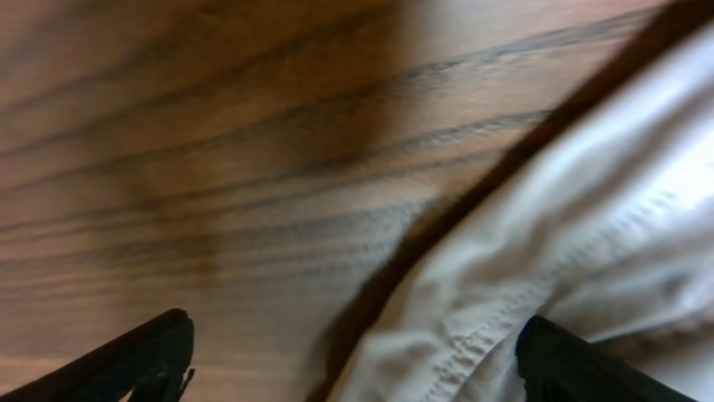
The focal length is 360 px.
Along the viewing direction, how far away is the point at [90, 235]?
approximately 10.1 cm

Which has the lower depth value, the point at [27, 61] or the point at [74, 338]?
the point at [27, 61]

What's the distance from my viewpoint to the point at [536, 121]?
approximately 8.2 cm

